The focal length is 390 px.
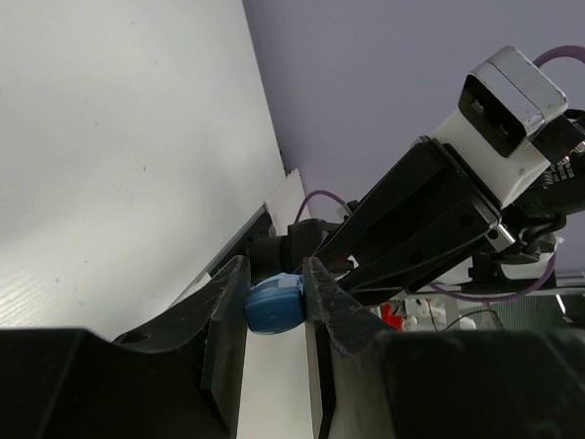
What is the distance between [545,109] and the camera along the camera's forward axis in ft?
0.570

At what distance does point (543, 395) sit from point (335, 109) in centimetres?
74.4

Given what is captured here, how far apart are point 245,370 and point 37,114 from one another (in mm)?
412

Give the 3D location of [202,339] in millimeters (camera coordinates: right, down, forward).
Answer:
(-18, 23, 75)

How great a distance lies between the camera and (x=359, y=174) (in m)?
0.778

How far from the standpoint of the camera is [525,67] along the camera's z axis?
0.179 metres

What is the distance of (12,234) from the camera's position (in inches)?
10.38

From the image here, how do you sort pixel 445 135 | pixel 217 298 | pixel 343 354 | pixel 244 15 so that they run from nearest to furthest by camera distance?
1. pixel 343 354
2. pixel 217 298
3. pixel 445 135
4. pixel 244 15

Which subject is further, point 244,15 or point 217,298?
point 244,15

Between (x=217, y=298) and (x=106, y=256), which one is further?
(x=106, y=256)

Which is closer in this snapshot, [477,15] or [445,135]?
[445,135]

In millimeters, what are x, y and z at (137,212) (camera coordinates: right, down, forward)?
(-153, -7, 380)

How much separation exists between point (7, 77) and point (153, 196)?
0.163 meters

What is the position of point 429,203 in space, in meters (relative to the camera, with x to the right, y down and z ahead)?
(0.081, -0.010, 0.228)

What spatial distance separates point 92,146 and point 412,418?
1.197 ft

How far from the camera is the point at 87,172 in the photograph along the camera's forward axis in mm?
328

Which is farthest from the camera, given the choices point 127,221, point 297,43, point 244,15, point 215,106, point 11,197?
point 297,43

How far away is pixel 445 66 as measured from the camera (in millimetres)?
652

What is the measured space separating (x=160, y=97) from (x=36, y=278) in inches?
9.33

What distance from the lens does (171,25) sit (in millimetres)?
459

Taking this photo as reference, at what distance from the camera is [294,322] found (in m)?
0.128

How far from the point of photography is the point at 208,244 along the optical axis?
48.9 cm

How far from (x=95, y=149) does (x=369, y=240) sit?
0.254 metres
